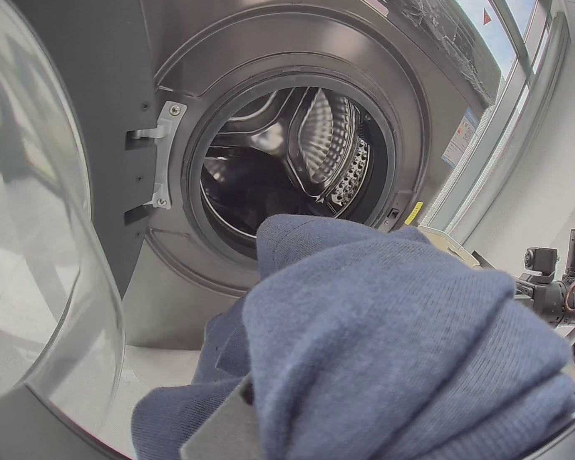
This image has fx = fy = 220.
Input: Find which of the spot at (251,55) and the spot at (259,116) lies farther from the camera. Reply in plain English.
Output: For the spot at (251,55) versus the spot at (259,116), the deeper object is the spot at (259,116).
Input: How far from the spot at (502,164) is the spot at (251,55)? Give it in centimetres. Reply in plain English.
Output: The segment joining the spot at (251,55) and the spot at (502,164) has a length of 231.7cm.
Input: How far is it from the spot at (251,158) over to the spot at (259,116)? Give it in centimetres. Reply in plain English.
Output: The actual distance between the spot at (251,158) and the spot at (259,116) is close to 10.7cm.
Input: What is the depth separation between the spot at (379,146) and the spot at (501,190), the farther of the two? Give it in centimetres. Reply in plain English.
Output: Measured from the camera, the spot at (501,190) sits behind the spot at (379,146) by 117.1cm.
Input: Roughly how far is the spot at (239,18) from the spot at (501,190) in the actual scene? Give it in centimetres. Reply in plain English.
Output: Between the spot at (239,18) and the spot at (501,190), the distance is 249.3cm.
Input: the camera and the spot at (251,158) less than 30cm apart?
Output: No
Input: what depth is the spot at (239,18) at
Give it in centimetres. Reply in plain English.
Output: The camera sees the spot at (239,18) at a depth of 15.5cm.
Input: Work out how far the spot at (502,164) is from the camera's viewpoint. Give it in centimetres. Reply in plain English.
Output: The camera sees the spot at (502,164) at a depth of 132.5cm.
